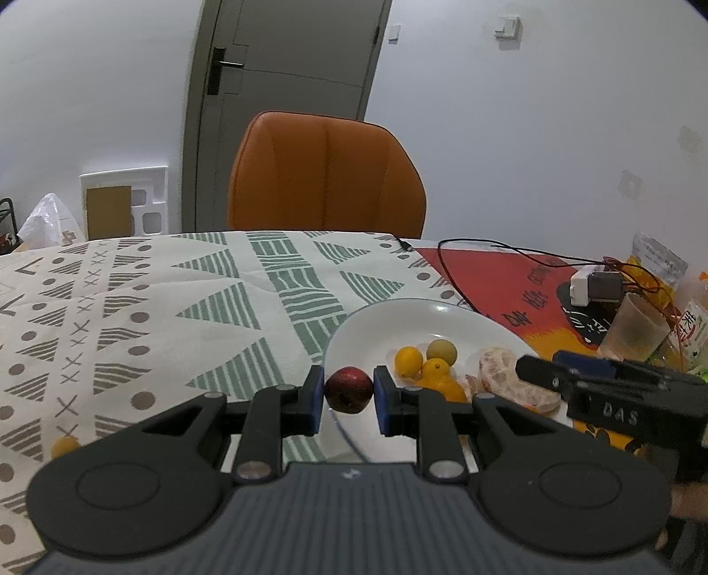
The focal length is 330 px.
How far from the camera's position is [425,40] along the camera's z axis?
1.032m

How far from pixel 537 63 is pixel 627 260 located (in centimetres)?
60.0

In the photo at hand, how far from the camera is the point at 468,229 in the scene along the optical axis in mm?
1030

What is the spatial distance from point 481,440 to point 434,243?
50.1 centimetres

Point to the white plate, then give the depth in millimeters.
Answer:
(367, 323), 268 millimeters

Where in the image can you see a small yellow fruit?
(64, 444)

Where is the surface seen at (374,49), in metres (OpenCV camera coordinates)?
(0.118, -1.240, 1.319)

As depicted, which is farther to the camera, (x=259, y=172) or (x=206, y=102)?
(x=206, y=102)

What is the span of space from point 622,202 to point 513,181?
0.355 metres

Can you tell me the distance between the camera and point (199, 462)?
5.7 centimetres

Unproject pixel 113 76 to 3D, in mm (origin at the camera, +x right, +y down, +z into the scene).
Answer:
(-1037, -958, 906)

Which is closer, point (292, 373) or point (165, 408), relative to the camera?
point (165, 408)

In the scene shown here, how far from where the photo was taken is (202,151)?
1311 mm

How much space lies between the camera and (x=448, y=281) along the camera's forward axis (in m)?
0.430

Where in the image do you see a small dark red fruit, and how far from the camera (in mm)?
(349, 389), 126 mm

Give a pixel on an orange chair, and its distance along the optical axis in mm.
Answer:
[325,177], 709 mm

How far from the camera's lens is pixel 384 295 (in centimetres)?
36.3

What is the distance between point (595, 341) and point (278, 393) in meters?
0.499

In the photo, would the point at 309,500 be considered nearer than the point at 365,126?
Yes

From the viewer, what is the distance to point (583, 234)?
65.4cm

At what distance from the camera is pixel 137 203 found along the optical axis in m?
1.276
